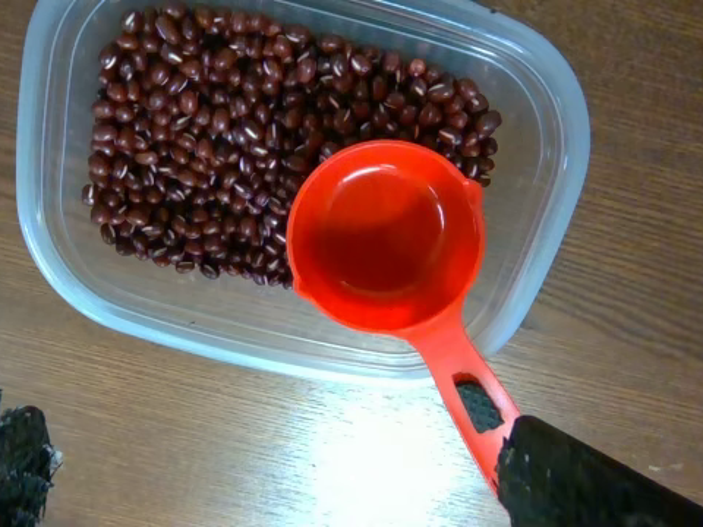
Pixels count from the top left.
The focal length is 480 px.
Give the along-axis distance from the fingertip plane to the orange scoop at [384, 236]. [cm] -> 7.5 centimeters
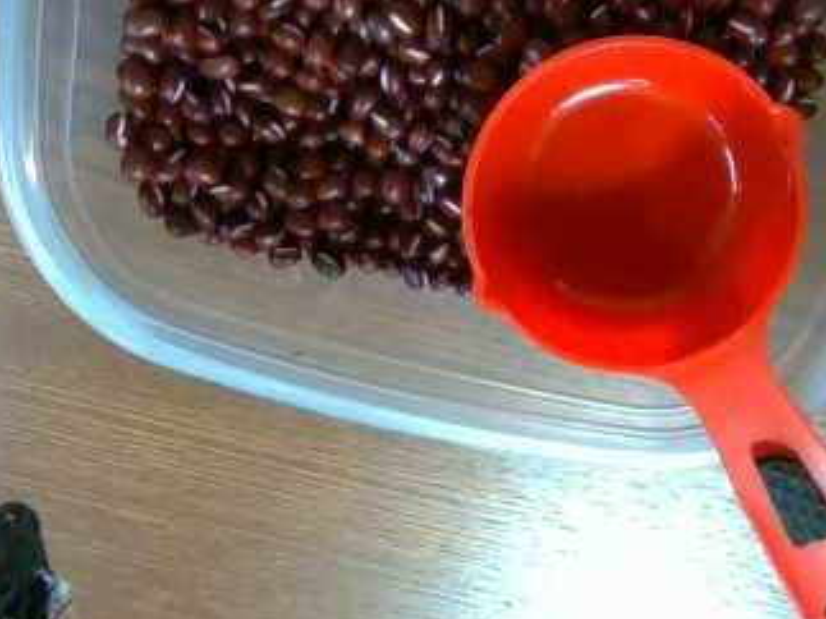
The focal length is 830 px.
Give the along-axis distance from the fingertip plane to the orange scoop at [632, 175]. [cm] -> 7.7 centimeters
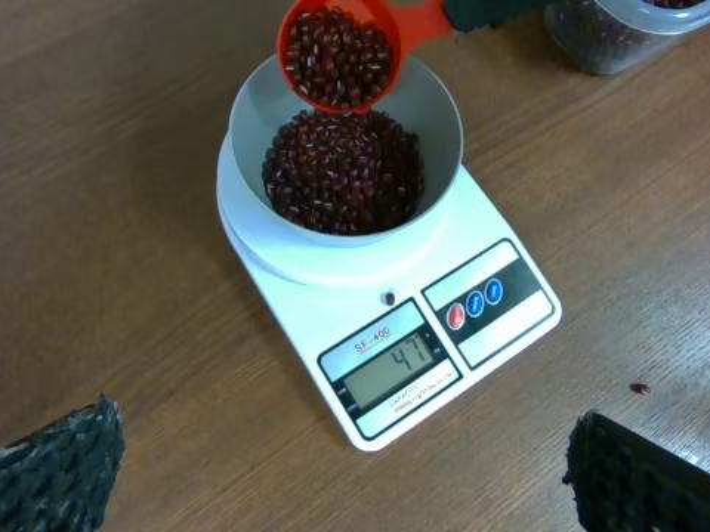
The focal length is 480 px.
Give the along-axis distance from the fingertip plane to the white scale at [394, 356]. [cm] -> 15.6 centimeters
